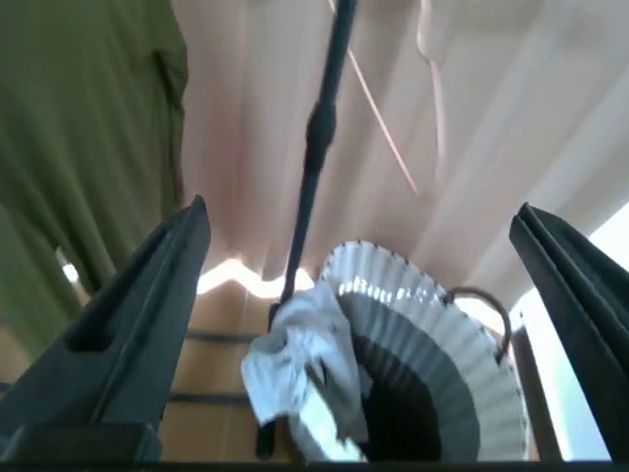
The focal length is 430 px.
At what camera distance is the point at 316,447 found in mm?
722

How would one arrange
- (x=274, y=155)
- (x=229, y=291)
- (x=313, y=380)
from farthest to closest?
1. (x=229, y=291)
2. (x=274, y=155)
3. (x=313, y=380)

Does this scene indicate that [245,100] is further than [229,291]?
No

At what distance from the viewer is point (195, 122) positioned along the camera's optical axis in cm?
79.9

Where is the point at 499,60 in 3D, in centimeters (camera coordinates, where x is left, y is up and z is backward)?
(-31.9, 30.1, -71.2)

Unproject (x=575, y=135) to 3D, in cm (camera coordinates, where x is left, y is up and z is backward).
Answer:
(-54.0, 20.7, -84.6)

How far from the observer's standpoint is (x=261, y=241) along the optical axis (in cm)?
111.8

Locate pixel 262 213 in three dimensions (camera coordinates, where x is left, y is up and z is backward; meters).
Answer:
(0.120, 0.054, -1.020)

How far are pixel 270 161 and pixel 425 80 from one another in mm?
342

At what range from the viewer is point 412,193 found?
0.974 meters

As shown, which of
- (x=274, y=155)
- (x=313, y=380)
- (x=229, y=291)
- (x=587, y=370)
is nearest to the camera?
(x=587, y=370)

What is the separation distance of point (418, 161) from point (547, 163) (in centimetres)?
29.1

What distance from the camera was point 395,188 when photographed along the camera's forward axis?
0.960 meters

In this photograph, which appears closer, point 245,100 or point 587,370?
point 587,370

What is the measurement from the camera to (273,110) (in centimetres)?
77.9

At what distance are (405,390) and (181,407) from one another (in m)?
0.529

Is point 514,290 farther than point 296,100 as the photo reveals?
Yes

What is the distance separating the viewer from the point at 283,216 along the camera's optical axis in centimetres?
102.7

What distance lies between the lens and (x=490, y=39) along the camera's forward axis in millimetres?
680

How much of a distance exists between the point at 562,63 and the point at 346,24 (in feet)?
1.542

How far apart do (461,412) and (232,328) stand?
0.607 meters

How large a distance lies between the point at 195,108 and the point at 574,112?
719mm

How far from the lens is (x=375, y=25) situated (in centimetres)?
65.1
